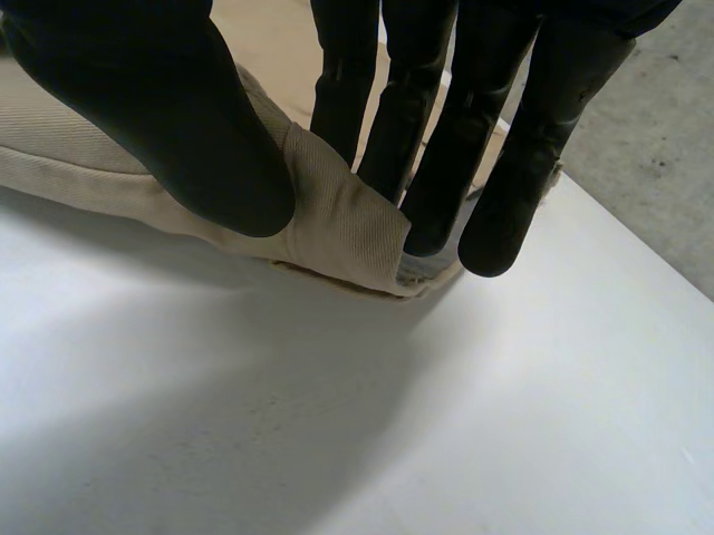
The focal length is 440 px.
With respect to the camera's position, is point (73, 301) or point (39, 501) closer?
point (39, 501)

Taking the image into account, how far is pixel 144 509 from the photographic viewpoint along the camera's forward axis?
0.335 feet

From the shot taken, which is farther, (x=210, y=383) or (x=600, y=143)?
(x=600, y=143)

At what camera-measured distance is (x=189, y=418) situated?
0.120 meters

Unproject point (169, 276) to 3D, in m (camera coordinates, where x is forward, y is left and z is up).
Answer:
(0.148, 0.062, -0.004)

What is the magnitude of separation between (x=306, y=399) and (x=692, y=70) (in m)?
0.583

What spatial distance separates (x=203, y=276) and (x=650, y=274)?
0.457m

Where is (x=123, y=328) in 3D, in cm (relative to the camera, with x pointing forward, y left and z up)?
(12.9, 6.8, -1.9)

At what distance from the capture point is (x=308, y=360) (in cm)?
15.0

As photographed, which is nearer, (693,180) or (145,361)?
(145,361)

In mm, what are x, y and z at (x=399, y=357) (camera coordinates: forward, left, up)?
(174, -18, -37)

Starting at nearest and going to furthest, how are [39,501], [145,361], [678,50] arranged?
[39,501], [145,361], [678,50]

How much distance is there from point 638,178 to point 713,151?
7.4 cm

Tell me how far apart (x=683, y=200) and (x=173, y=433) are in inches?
23.49

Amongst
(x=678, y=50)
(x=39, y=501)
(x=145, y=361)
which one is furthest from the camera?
(x=678, y=50)

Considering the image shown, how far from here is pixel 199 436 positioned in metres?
0.118

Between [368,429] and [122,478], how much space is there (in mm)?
73

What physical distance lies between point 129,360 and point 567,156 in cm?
60.2

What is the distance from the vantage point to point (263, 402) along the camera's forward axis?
132 millimetres

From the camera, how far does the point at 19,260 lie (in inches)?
5.00

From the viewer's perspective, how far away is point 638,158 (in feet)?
1.743

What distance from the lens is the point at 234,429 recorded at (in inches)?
4.86

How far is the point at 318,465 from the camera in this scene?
0.129 metres
